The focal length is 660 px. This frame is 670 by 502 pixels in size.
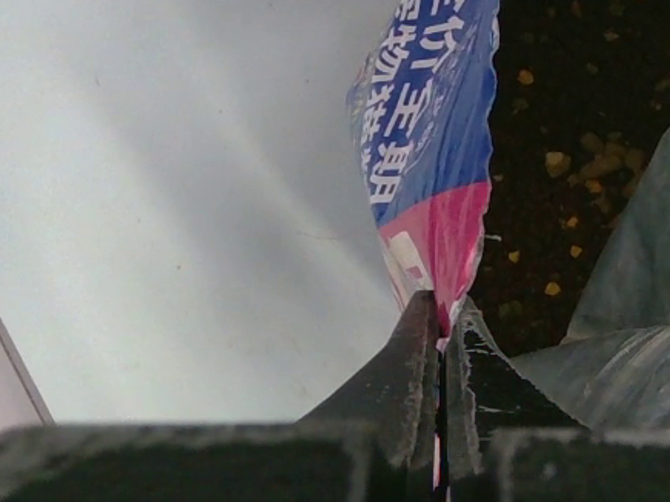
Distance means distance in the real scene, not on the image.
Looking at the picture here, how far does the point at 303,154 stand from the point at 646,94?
0.768 ft

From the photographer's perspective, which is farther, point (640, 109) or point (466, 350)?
point (640, 109)

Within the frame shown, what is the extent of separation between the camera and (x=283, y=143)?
18.80 inches

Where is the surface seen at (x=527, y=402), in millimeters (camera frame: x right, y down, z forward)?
(25, 20, 84)

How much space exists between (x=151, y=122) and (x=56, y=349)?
182 millimetres

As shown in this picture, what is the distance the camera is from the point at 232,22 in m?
0.504

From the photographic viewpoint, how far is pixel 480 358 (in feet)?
0.333

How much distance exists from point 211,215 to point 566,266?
25.9cm

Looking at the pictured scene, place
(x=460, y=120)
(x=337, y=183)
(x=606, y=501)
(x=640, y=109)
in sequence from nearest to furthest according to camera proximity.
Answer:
(x=606, y=501) < (x=460, y=120) < (x=640, y=109) < (x=337, y=183)

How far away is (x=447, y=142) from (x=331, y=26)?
1.204 feet

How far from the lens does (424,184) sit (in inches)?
5.46

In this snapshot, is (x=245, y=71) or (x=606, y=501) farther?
(x=245, y=71)

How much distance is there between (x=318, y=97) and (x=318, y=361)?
18.3cm

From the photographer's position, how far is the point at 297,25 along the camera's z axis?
48.3 centimetres

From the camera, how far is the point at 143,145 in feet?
1.712

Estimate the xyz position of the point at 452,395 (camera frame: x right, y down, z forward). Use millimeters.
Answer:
(16, 20, 89)

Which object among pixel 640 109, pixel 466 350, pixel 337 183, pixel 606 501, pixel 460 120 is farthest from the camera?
pixel 337 183

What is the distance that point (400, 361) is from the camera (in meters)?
0.103

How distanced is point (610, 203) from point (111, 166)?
369 millimetres

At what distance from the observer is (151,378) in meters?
0.498

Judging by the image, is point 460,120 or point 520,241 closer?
point 460,120

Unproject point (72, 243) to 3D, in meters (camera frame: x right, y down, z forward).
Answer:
(-0.192, -0.007, 0.536)

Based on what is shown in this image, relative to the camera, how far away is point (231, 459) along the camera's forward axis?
35 mm
